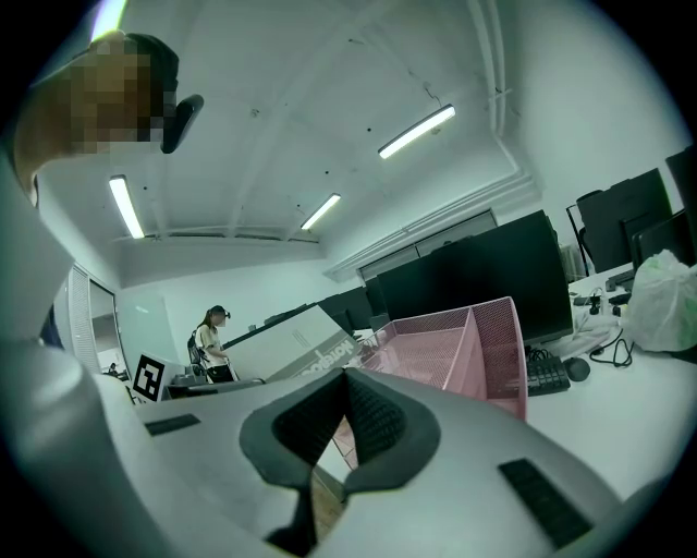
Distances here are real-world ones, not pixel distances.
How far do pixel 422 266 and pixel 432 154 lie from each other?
3.21 m

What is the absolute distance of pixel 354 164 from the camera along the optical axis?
8.297 ft

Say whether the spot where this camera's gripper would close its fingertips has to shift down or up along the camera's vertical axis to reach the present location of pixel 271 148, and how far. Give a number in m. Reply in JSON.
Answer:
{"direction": "up", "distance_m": 1.866}

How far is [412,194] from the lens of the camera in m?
2.82

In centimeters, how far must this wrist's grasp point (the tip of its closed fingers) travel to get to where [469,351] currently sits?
24.3

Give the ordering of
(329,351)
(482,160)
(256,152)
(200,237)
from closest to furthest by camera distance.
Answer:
(329,351)
(256,152)
(482,160)
(200,237)

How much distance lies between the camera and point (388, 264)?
3.80m

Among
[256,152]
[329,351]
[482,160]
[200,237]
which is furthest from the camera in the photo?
[200,237]

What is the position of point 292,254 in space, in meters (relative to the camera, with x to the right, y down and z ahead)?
(-1.383, -0.631, 3.871)

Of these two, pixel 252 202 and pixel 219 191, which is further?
pixel 252 202

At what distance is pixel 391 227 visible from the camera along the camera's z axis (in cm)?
322.2

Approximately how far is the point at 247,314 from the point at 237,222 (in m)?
1.86

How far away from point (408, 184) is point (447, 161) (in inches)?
32.14

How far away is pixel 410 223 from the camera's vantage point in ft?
9.46

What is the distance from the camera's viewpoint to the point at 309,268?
4.04 m

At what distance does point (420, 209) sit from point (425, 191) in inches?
14.01

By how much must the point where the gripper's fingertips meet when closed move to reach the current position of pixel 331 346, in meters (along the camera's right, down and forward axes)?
(-0.024, 0.062, 0.170)

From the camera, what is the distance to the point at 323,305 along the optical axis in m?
1.31

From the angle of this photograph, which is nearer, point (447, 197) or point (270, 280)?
point (447, 197)

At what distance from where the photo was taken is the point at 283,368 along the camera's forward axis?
22.0cm

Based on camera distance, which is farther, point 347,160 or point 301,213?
point 301,213

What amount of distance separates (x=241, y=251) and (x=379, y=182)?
3.24 m

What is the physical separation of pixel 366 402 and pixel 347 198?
12.501 feet

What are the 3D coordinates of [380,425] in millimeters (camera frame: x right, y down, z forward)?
(16, 73, 66)

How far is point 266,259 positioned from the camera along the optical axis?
11.153ft

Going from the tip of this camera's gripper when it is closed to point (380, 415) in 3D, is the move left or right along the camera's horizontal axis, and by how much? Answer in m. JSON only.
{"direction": "right", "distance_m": 0.023}

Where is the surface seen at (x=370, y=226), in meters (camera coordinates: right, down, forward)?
(0.476, -1.187, 3.485)
